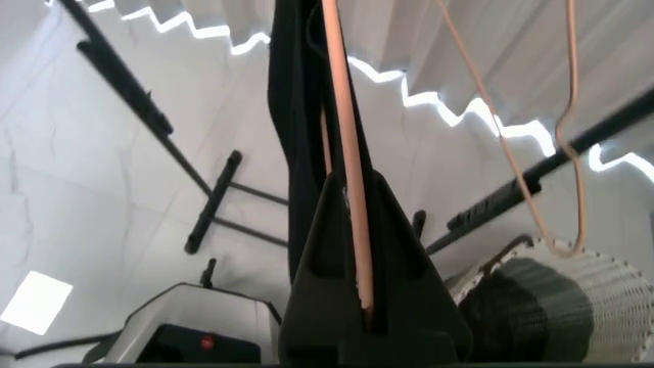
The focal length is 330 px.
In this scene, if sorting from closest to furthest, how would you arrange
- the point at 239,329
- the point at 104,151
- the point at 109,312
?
the point at 239,329 → the point at 109,312 → the point at 104,151

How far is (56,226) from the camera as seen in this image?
1141 mm

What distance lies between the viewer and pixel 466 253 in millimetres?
1147

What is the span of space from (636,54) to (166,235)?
1.54m

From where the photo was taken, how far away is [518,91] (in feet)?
3.86

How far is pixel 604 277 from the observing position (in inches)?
30.04

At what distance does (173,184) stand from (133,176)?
0.16 m

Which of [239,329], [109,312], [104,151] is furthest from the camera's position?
[104,151]

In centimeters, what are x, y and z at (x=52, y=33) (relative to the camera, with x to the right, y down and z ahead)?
(-119.5, -64.6, 143.3)

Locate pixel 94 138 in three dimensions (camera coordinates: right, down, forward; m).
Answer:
(-0.893, -0.165, 1.267)

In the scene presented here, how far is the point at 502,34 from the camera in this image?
1.00 metres

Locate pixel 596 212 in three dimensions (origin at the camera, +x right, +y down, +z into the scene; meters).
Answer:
(0.997, 0.114, 1.212)

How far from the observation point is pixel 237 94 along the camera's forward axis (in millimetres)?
1354

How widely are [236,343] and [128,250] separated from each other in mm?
575

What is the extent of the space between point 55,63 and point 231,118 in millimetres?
803

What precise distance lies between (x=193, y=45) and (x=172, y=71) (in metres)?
0.15

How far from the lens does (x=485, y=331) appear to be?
1.03 meters

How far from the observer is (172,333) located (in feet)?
2.69

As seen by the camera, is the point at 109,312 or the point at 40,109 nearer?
the point at 109,312

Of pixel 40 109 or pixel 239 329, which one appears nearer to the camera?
pixel 239 329

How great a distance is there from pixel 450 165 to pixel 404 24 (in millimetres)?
531

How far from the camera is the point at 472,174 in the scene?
124.6 centimetres

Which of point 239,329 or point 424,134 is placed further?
point 424,134
